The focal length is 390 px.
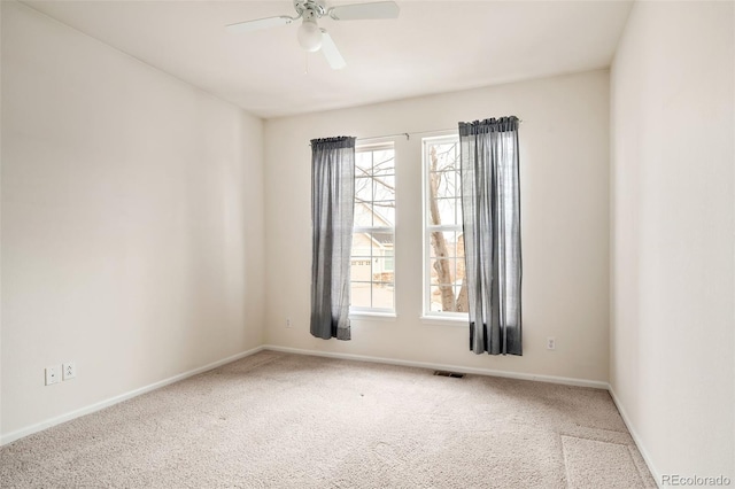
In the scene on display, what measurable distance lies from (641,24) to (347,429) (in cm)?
294

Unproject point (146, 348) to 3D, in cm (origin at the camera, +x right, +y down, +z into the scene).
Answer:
(-177, 83, 311)

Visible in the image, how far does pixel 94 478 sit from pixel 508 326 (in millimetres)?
2974

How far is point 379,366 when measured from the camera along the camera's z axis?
3795 millimetres

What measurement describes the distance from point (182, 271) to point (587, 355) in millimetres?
3529

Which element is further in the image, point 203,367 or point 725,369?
point 203,367

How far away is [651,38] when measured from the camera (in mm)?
1999

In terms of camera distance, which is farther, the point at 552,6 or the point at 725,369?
the point at 552,6

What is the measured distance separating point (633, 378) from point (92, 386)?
3562mm

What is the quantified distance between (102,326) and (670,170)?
3535 mm

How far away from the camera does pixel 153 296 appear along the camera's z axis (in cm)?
318

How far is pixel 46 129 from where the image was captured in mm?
2479

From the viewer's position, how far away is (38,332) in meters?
2.43

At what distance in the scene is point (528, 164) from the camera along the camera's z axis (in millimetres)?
3383

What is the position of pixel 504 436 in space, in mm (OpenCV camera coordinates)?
(834, 1169, 2369)

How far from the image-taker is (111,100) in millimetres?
2865

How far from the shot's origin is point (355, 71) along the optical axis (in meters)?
3.24

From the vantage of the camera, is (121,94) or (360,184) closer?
(121,94)

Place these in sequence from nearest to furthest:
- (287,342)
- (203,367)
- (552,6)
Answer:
(552,6) < (203,367) < (287,342)

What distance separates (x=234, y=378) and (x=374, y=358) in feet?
4.42

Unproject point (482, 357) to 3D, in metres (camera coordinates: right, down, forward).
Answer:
(1.05, 1.03, 3.54)

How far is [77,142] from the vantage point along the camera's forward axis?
2.64 meters

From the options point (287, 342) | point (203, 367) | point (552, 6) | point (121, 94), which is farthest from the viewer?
point (287, 342)
